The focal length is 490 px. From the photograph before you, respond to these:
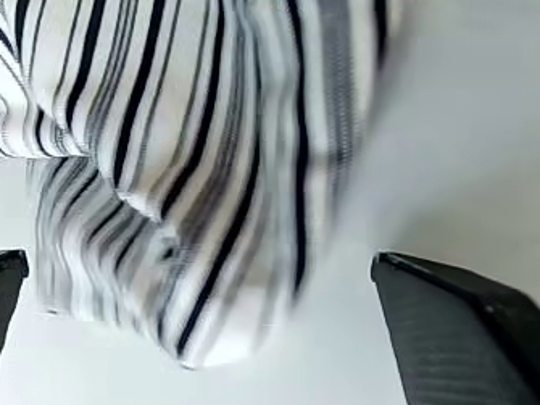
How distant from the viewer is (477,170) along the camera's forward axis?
0.319ft

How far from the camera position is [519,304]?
0.069 m

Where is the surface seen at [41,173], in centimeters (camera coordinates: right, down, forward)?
(-8.2, -1.1, 16.8)

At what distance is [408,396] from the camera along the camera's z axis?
8.3 cm

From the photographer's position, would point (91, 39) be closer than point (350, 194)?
No

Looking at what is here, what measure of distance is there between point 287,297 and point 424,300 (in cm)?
3.5

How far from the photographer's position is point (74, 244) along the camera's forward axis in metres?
0.145

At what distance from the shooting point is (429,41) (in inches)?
4.17

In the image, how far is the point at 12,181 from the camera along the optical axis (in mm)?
187

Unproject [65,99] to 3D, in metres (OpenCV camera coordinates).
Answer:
(-0.061, -0.031, 0.142)

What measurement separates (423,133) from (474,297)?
0.043m

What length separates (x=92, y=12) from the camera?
0.145 meters

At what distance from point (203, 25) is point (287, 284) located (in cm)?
7.2

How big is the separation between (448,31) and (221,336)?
0.259 feet

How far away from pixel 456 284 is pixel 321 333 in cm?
3.5

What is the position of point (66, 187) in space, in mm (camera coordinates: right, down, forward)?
(-67, -5, 154)

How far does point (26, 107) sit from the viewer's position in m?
0.156

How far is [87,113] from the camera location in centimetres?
13.7

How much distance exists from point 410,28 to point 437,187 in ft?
0.112
